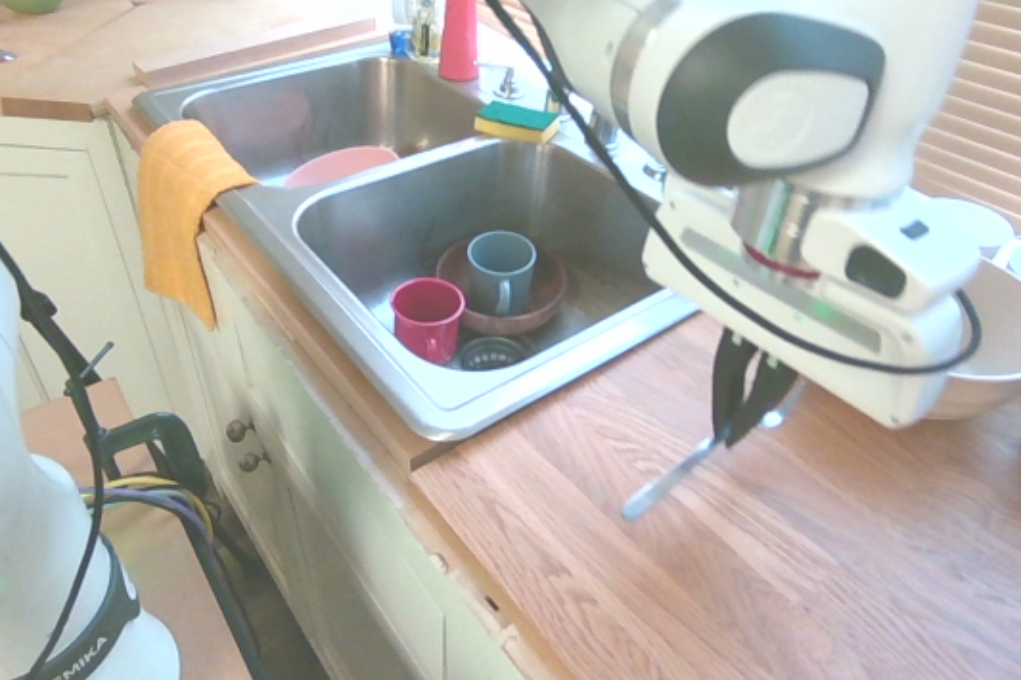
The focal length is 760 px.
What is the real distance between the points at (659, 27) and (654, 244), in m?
0.21
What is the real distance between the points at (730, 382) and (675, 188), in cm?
13.8
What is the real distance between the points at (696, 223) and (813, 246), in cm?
9.7
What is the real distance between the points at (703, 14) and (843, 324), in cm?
20.6
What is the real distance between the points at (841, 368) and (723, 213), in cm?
11.4
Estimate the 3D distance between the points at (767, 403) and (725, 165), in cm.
22.9
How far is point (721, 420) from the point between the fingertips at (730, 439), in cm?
2.4
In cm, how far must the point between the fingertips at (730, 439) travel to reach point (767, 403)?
5.3
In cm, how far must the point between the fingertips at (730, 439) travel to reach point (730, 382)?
5.6
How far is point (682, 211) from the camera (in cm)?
50.2
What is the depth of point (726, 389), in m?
0.52
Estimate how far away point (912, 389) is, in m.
0.40
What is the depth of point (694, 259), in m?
0.51
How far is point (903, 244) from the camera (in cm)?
39.2
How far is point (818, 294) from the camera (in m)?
0.44
